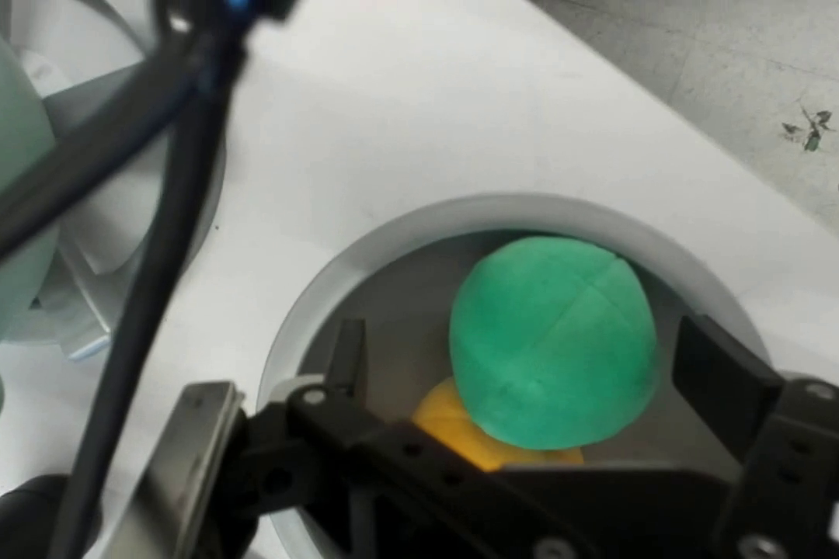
1. Measure the width of the green plushie at pixel (551, 321) from the image.
A. 54 mm
B. 33 mm
A
2. Can you tell how far the yellow ball is from the camera?
A. 307 mm
B. 173 mm
B
3. Tell me the distance from the camera to the green plushie at pixel (551, 321).
A. 144 mm
B. 36 mm
C. 72 mm
A
